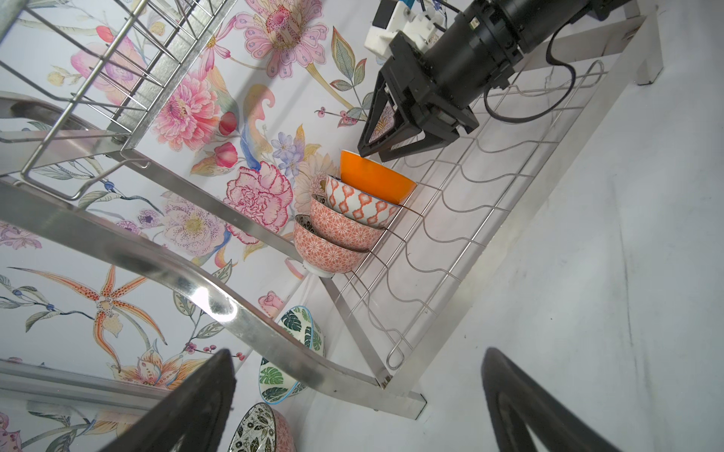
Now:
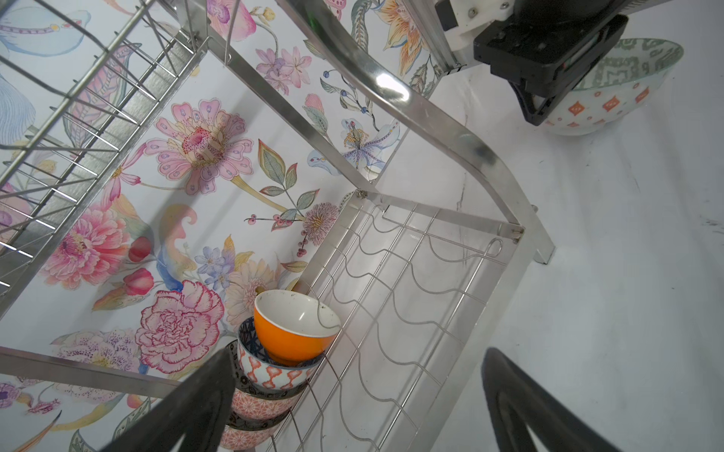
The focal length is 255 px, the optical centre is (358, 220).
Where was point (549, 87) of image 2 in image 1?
moved
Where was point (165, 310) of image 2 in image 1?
[245, 186]
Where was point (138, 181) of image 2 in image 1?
[228, 55]
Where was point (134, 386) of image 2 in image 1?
[236, 220]
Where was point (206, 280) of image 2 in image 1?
[279, 165]
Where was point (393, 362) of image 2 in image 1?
[466, 218]
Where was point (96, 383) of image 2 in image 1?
[210, 207]
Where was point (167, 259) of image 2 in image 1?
[249, 138]
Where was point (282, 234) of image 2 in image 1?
[346, 131]
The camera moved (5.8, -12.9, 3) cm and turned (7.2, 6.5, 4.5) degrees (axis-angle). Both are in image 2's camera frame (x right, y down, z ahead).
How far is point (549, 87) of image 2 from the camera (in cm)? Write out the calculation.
Same point in image 1: it moved, so can't triangulate
Depth ≈ 15.8 cm
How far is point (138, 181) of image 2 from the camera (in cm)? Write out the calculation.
Same point in image 1: (228, 55)
Lens distortion: small, but non-square pixels can throw off triangulation
Depth ≈ 39.3 cm
